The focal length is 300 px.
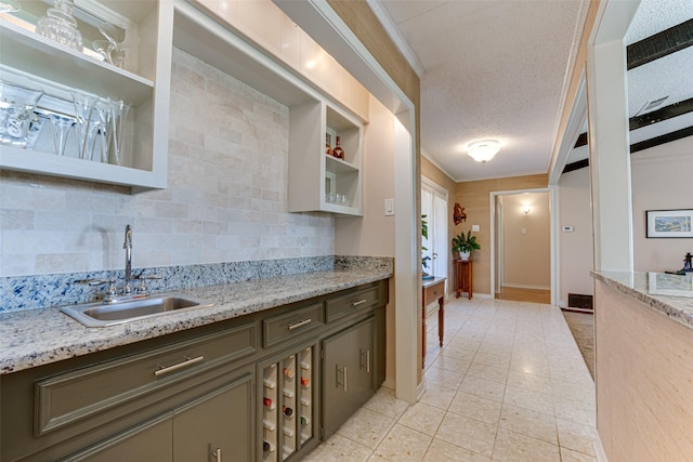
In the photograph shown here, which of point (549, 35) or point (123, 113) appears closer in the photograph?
point (123, 113)

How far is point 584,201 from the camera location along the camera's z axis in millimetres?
5062

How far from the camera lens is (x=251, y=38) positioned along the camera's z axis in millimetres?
1483

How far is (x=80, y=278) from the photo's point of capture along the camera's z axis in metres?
1.14

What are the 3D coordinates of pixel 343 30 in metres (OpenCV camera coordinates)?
(-0.01, -0.91, 1.35)

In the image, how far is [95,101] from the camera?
1.13m

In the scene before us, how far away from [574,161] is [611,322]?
463 centimetres

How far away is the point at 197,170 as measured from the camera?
5.10 feet

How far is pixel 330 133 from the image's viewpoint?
95.8 inches

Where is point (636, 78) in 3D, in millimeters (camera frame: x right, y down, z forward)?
(2561, -1350, 2629)

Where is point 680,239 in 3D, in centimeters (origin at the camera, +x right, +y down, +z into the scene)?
(494, 13, 439)

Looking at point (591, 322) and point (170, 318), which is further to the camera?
point (591, 322)

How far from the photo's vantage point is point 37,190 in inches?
41.2

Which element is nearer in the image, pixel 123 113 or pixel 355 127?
pixel 123 113

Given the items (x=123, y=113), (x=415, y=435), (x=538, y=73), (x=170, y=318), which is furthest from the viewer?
(x=538, y=73)

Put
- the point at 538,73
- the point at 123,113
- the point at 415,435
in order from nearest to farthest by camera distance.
the point at 123,113
the point at 415,435
the point at 538,73

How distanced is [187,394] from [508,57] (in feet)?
8.91

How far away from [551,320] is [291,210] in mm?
4161

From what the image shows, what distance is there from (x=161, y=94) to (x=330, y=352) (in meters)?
1.45

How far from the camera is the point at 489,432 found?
1775 mm

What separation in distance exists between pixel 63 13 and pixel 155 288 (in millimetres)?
1075

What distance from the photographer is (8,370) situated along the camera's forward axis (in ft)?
1.97

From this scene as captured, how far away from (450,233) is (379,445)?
4.94 m
